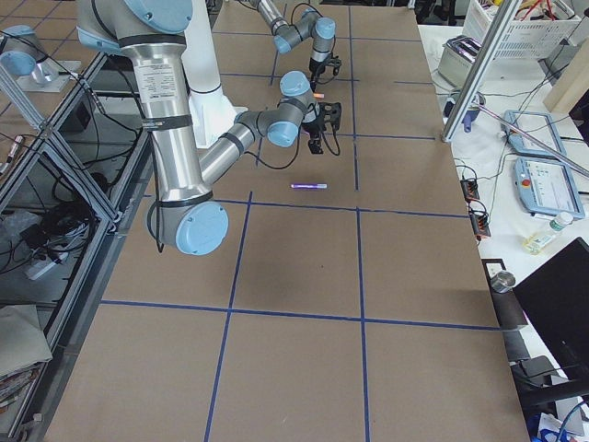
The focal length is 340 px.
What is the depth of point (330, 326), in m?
0.996
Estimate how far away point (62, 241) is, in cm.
197.7
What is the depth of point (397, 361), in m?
0.941
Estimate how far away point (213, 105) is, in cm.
133.4
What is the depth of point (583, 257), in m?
0.760
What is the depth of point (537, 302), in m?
0.927
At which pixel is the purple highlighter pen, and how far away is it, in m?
(295, 185), 1.295 m
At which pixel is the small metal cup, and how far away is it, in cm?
(502, 282), 108.5 cm
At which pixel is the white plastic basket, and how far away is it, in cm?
(536, 28), 184.0 cm
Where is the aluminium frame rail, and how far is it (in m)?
(65, 341), 1.790 m
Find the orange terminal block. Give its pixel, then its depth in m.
(479, 220), 1.287 m
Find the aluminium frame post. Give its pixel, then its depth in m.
(509, 14), 1.013 m
